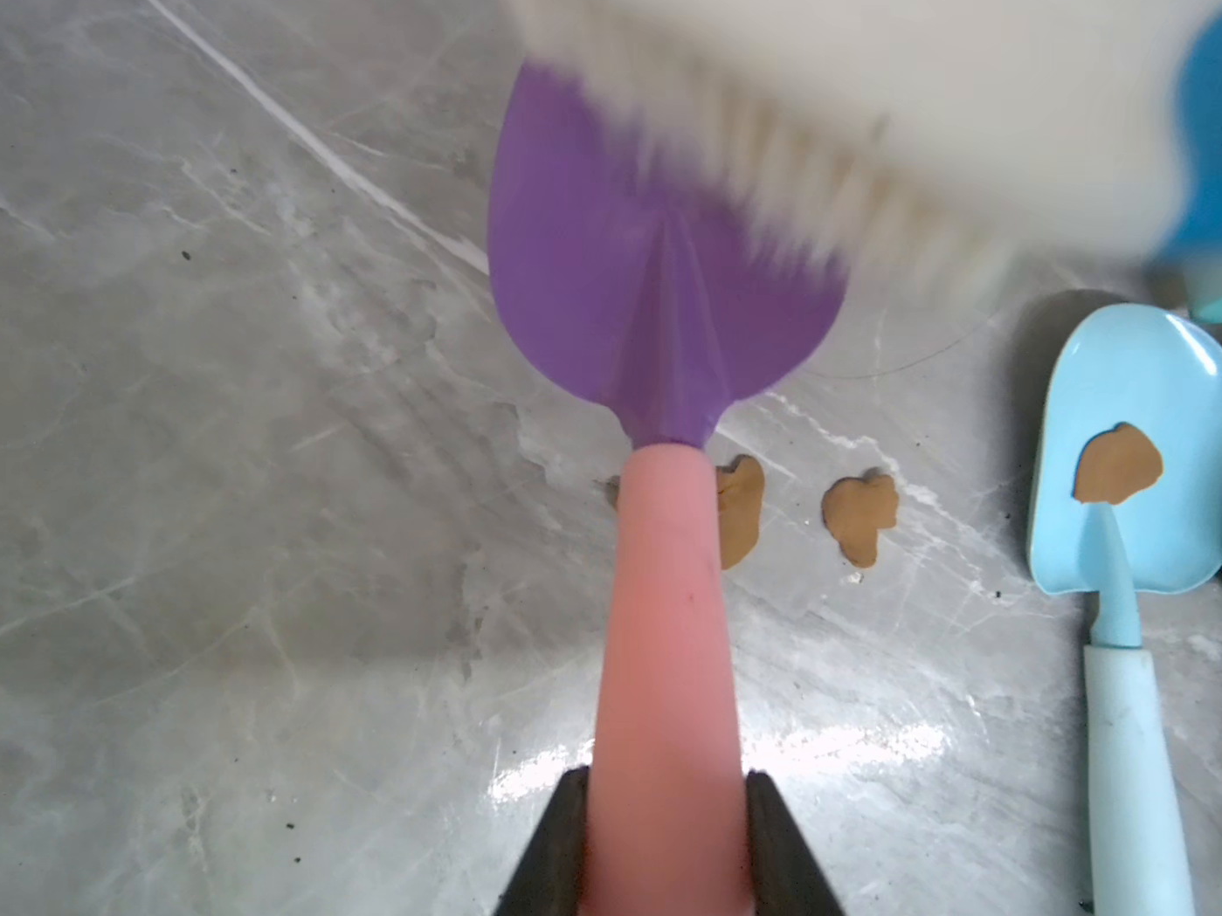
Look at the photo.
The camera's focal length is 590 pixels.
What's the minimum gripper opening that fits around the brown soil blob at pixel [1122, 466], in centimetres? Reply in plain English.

The brown soil blob at pixel [1122, 466]: about 2.9 cm.

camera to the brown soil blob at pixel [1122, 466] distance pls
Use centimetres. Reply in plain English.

I'd say 19.4 cm.

